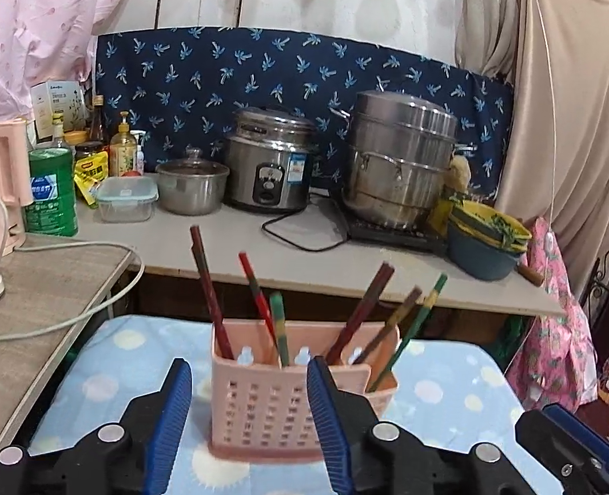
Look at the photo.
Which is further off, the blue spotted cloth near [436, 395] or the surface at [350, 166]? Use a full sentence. Between the blue spotted cloth near [436, 395] and the surface at [350, 166], the more distant from the lens is the surface at [350, 166].
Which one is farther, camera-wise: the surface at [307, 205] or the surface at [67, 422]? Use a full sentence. When the surface at [307, 205] and the surface at [67, 422] are compared by camera distance, the farther is the surface at [307, 205].
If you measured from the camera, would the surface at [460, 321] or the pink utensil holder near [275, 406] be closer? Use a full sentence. The surface at [460, 321] and the pink utensil holder near [275, 406] differ in depth, and the closer of them is the pink utensil holder near [275, 406].
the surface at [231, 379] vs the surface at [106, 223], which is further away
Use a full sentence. Checking the surface at [231, 379] against the surface at [106, 223], the farther from the camera turns out to be the surface at [106, 223].
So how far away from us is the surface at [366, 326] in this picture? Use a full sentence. In camera coordinates, the surface at [366, 326] has a depth of 351 mm.
